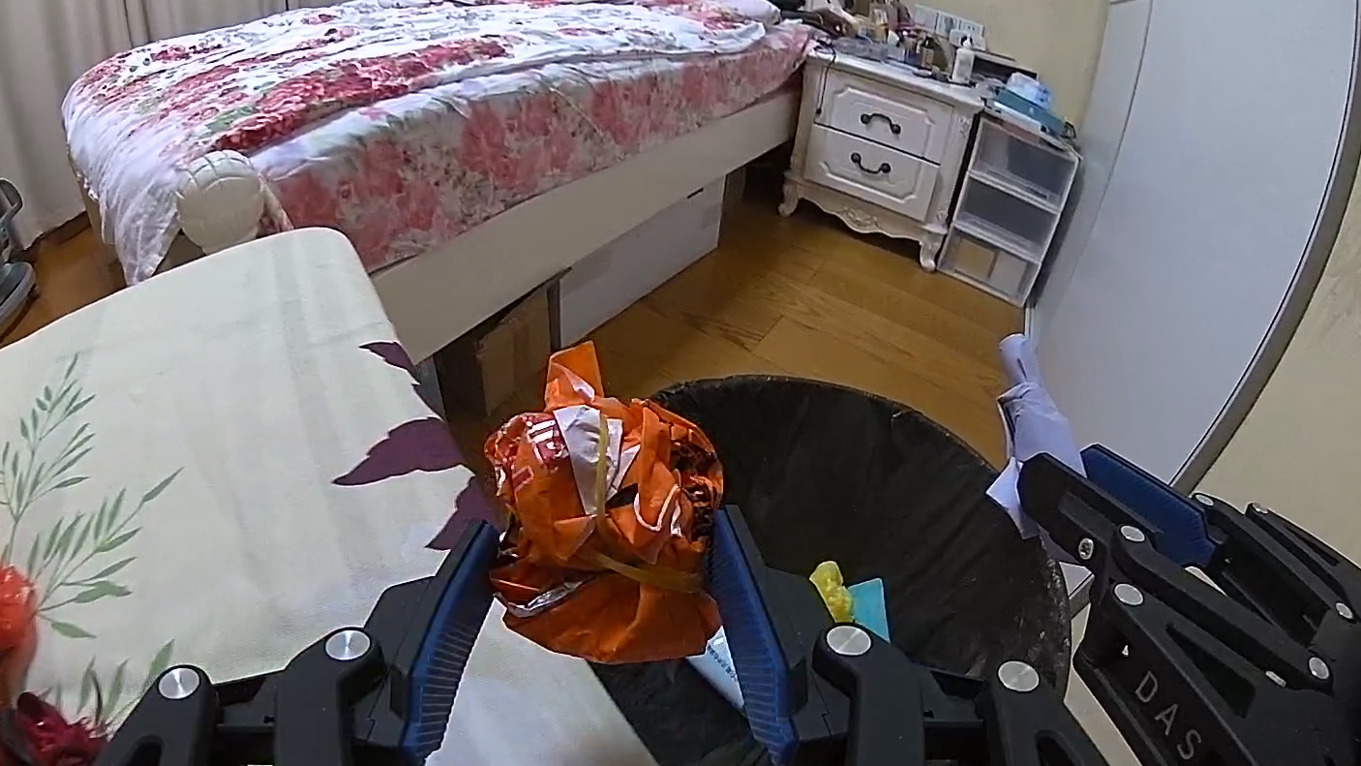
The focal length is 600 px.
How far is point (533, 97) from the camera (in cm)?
77.2
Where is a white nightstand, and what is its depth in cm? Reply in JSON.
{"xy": [881, 132], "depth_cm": 144.1}
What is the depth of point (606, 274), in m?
1.22
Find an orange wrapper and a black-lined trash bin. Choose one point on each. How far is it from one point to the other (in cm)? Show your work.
Orange wrapper: at (612, 490), depth ≈ 10.3 cm
Black-lined trash bin: at (848, 476), depth ≈ 33.4 cm
Difference across the image ≈ 15.4 cm
Depth difference = 33.4 − 10.3 = 23.1 cm
Distance = √(difference across the image² + depth difference²) = √(15.4² + 23.1²) = 27.8 cm
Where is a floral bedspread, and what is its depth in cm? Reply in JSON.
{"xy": [402, 113], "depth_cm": 62.9}
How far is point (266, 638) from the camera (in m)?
0.14
